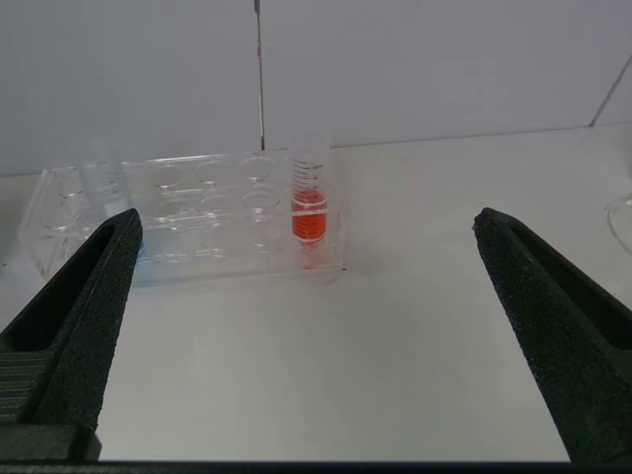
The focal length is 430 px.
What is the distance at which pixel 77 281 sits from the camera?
8.5cm

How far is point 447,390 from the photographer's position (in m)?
0.307

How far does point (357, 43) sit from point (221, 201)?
204 mm

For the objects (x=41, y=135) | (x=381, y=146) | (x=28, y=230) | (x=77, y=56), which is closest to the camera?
(x=28, y=230)

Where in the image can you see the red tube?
[308,204]

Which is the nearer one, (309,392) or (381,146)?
(309,392)

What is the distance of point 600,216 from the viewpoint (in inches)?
17.74

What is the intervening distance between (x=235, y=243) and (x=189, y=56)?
184 mm

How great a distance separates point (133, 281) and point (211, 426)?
146mm

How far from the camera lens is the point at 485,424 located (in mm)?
292

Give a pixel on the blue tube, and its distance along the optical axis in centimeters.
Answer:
(103,187), 27.7 centimeters

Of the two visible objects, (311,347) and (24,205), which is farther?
(24,205)

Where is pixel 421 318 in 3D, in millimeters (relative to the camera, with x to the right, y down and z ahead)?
(83, 65, 350)

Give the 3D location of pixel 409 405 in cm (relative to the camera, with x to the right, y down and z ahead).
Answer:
(6.3, 11.5, 29.8)

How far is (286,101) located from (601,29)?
0.332m

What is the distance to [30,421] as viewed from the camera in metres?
0.058

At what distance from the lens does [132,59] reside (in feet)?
1.244

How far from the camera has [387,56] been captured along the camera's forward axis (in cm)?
43.3

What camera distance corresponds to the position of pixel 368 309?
353 mm
